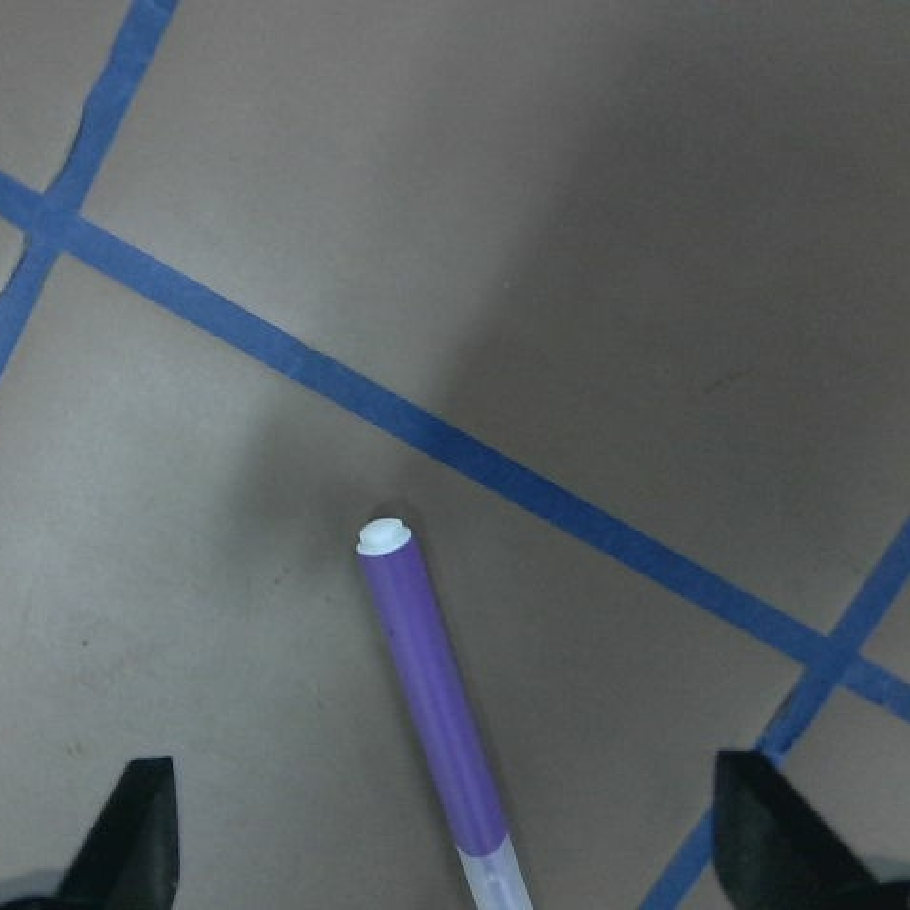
Operator: Distance from the jaw tips to the purple pen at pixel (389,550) along the approach axis? A rough figure will do.
Robot: 7 centimeters
